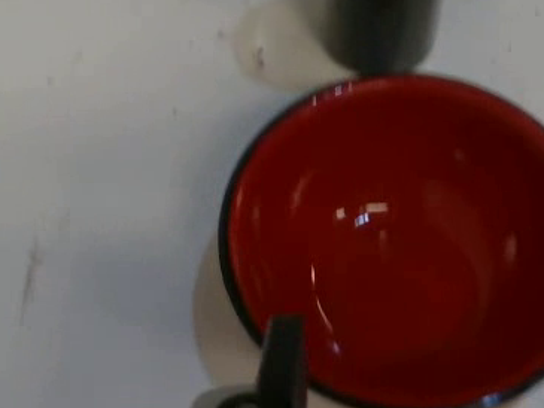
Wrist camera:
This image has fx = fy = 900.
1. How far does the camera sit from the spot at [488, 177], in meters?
0.407m
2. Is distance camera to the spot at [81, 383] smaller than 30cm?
No
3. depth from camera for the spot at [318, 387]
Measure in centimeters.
33.7cm
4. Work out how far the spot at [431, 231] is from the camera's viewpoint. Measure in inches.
16.5in
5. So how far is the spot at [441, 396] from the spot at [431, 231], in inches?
4.1in
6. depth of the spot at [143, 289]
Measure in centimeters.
41.9cm
